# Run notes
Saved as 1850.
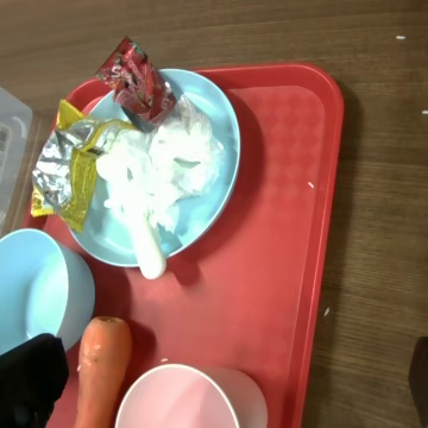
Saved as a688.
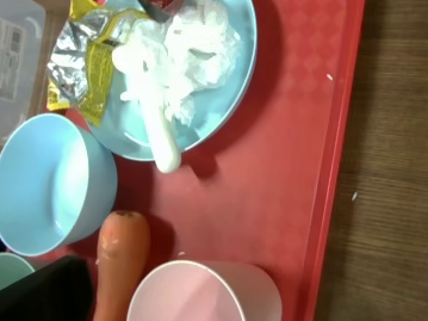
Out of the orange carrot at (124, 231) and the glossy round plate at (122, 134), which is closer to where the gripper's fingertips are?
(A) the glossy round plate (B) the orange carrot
(B) the orange carrot

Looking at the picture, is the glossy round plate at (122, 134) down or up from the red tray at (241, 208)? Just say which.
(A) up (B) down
(A) up

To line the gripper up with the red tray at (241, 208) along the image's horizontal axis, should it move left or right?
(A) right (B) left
(B) left

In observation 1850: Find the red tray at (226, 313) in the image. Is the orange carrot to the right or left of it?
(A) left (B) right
(A) left

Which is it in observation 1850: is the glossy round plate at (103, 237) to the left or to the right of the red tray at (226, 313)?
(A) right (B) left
(B) left

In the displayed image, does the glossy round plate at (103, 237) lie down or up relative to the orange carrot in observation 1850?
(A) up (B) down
(A) up

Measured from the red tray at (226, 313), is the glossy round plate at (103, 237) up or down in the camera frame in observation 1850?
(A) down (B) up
(B) up

